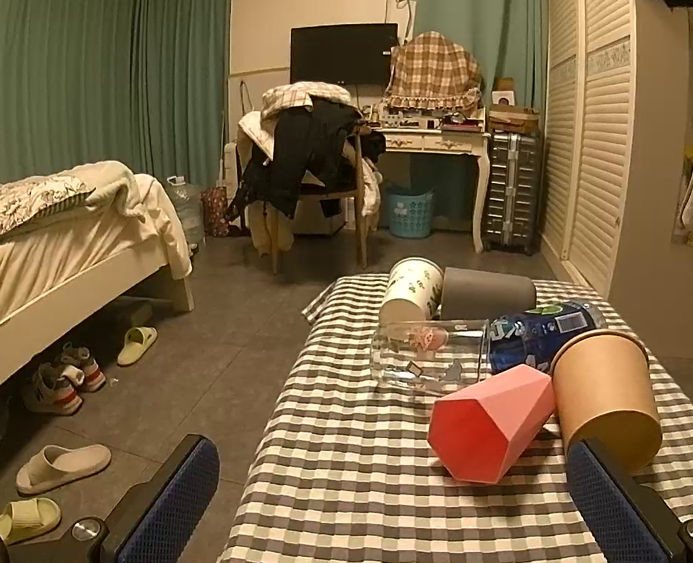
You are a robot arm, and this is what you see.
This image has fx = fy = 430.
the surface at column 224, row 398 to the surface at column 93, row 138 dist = 272.5 cm
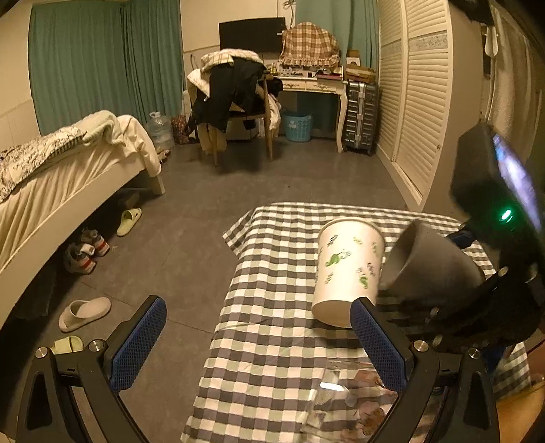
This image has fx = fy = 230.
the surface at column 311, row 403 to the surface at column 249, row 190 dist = 138.3 cm
